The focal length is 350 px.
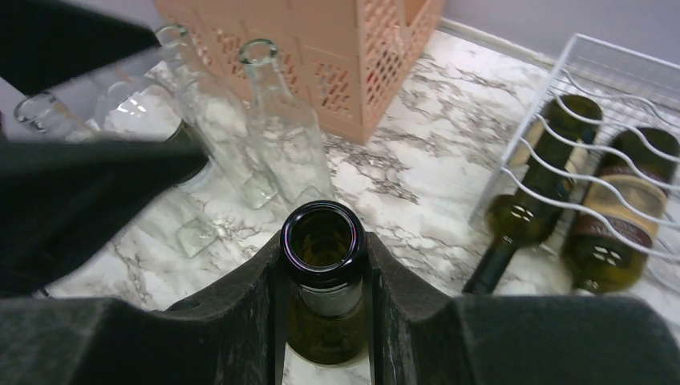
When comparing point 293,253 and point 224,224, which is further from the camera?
point 224,224

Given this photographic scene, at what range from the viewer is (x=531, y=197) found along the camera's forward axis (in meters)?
0.373

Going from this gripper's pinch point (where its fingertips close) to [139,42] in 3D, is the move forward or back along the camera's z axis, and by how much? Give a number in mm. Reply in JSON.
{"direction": "forward", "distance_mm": 45}

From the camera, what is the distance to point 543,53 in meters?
0.584

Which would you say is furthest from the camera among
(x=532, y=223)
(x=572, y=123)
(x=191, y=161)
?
(x=572, y=123)

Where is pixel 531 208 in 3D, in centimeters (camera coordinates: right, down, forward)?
(20.4, 1.4, 37.2)

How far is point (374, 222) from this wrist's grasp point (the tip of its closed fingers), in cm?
31.5

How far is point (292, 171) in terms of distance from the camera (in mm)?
357

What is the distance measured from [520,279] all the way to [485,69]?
1.149ft

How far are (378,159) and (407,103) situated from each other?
11.7 centimetres

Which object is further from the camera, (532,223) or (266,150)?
(532,223)

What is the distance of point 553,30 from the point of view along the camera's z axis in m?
0.549

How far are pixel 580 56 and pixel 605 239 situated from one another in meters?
0.353

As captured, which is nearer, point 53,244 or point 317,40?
point 53,244

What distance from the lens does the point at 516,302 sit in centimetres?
3.4

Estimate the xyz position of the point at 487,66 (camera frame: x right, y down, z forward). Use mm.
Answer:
(243, -213, 576)

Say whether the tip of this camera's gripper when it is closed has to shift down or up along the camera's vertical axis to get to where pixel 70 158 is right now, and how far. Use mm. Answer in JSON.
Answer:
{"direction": "up", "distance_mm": 31}

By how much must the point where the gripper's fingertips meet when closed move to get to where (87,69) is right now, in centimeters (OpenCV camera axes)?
(-13.6, -8.9, 4.2)

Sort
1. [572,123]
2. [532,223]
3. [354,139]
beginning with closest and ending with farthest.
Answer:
[532,223] → [572,123] → [354,139]

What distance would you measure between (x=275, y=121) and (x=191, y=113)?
93 mm

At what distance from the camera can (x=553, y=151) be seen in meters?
0.387

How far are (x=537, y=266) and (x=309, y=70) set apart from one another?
1.208 feet

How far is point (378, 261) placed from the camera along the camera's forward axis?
0.353ft

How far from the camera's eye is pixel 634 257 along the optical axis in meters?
0.342

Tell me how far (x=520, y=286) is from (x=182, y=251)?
42.9 centimetres

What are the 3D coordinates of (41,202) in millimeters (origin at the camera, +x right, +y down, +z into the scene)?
(-106, 3, 121)

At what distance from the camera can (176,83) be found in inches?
11.86
